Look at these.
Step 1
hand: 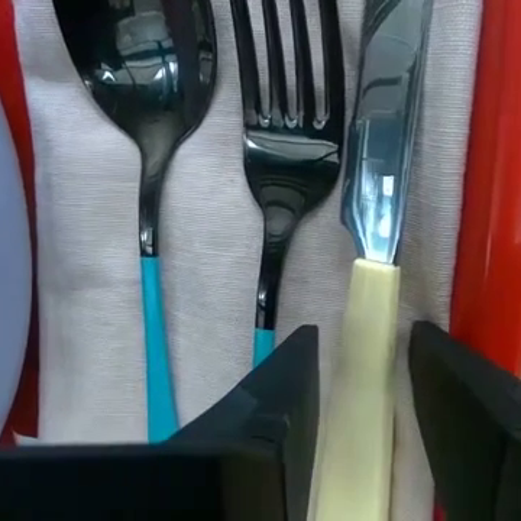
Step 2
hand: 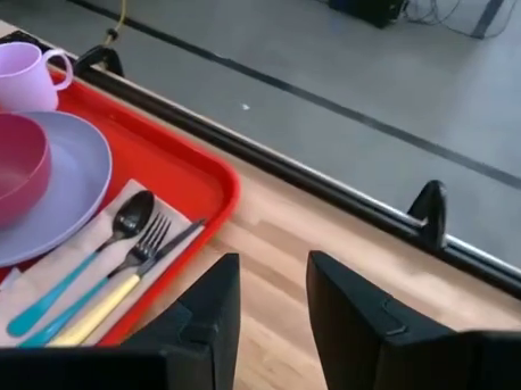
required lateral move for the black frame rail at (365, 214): Right
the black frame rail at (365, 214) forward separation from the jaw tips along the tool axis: 33 cm
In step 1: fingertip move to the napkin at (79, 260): Left 8 cm, up 1 cm and forward 2 cm
